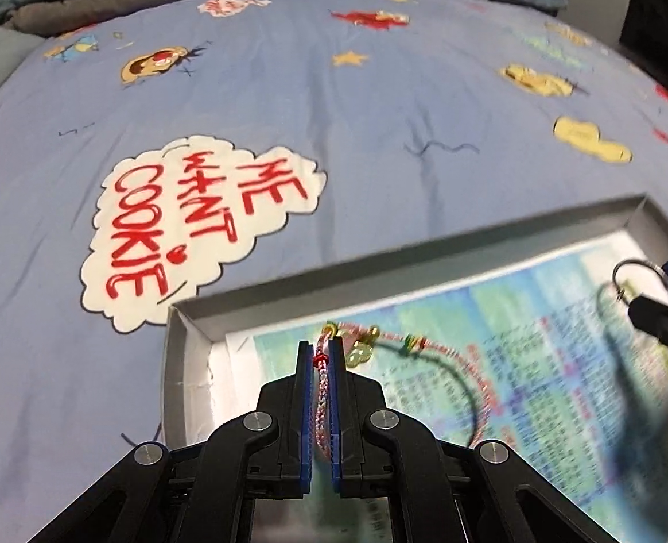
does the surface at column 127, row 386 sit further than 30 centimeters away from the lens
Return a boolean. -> false
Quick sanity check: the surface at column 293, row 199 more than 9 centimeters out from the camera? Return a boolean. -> true
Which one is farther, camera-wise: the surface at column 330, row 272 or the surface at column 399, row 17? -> Of the surface at column 330, row 272 and the surface at column 399, row 17, the more distant from the viewpoint is the surface at column 399, row 17.
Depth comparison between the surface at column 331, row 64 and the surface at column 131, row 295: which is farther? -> Checking the surface at column 331, row 64 against the surface at column 131, row 295, the farther from the camera turns out to be the surface at column 331, row 64.
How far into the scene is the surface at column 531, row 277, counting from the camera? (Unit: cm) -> The distance between the lens and the surface at column 531, row 277 is 17.2 centimeters.
